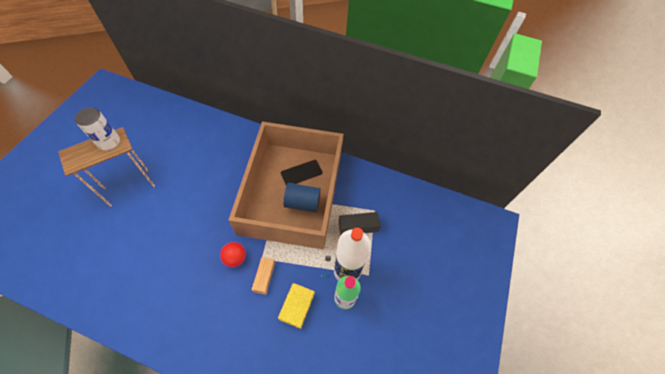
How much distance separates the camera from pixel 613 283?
2.047m

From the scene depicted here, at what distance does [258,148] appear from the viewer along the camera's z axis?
1233 millimetres

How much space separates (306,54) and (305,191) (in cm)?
47.2

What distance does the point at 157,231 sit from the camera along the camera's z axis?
1.172 metres

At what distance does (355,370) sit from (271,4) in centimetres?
197.7

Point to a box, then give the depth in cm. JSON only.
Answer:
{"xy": [361, 222], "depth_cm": 116.3}

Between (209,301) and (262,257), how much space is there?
20.1cm

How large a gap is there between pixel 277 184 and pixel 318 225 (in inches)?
8.70

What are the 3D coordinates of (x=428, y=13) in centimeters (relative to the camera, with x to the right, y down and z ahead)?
(51.8, -93.3, 188.2)

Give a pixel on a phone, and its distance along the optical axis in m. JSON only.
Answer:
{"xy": [301, 172], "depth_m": 1.299}

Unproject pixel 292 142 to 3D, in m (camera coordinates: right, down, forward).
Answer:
(-0.154, -0.168, 1.333)

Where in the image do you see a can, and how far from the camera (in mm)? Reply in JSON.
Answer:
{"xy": [97, 128], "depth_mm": 978}

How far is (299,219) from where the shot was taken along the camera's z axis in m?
1.212

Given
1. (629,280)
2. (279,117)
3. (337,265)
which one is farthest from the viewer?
(629,280)

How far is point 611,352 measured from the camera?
185.6 centimetres

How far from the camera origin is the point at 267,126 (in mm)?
1271

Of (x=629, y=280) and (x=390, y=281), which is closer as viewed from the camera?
(x=390, y=281)

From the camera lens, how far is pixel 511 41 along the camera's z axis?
6.527ft

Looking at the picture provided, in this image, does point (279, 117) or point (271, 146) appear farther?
point (279, 117)

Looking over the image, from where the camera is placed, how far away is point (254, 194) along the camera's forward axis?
4.117ft

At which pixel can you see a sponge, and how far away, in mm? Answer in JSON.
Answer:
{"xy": [296, 306], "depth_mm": 1036}
